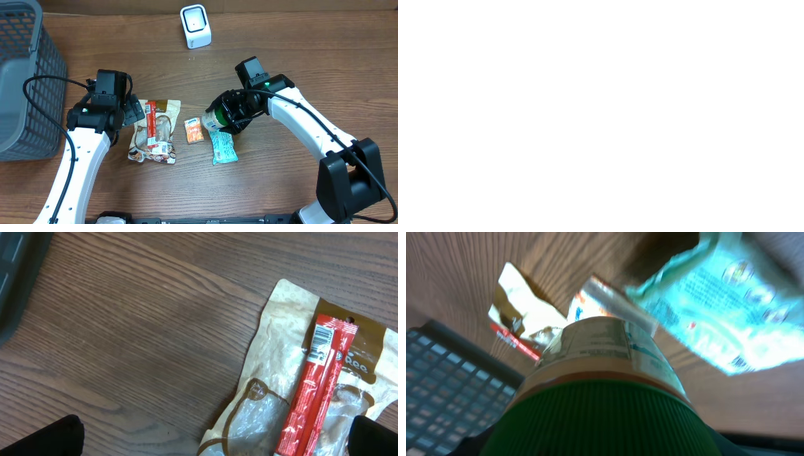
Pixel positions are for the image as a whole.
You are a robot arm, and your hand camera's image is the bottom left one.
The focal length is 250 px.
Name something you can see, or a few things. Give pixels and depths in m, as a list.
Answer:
- red stick pack [317,395]: 0.204 m
- barcode [321,344]: 0.206 m
- brown snack pouch [274,340]: 0.229 m

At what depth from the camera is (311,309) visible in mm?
237

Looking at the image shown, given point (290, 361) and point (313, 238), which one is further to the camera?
point (313, 238)

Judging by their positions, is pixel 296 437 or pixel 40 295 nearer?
pixel 296 437

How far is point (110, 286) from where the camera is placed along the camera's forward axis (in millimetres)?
267

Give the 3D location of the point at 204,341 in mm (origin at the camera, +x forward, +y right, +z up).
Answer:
(255, 6, 2)

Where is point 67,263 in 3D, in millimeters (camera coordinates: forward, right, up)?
(272, -139, 85)

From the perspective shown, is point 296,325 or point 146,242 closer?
point 296,325

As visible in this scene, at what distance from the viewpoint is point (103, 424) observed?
0.267 metres

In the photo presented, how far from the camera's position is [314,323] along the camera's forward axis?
8.82 inches

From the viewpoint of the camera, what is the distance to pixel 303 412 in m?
0.206

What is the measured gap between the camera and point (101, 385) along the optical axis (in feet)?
0.878

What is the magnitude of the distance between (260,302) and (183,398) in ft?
0.406

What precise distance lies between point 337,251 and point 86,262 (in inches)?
10.15

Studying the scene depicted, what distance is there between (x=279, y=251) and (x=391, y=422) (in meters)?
0.201

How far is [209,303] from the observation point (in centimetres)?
25.4

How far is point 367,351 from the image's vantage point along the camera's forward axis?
219mm

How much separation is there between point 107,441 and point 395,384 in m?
0.284
